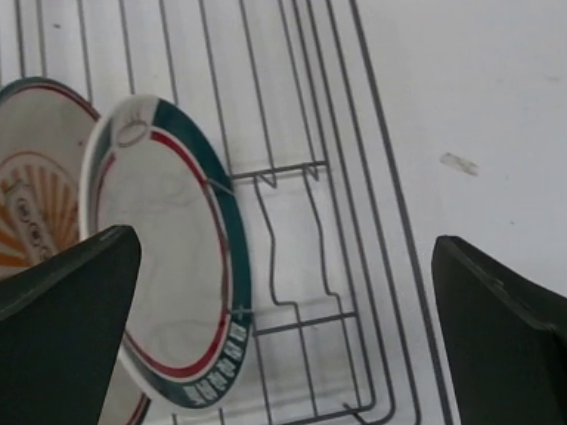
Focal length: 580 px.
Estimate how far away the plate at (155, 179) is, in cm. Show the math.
True size ≈ 17.2 cm
Edges: (125, 100), (216, 404)
Apparent size = √((216 − 125)² + (404 − 100)²) = 317 px
Depth = focal length × true size / apparent size = 580 × 17.2 / 317 = 31.5 cm
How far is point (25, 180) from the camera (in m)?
0.293
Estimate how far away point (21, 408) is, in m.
0.092
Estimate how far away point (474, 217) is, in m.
0.446
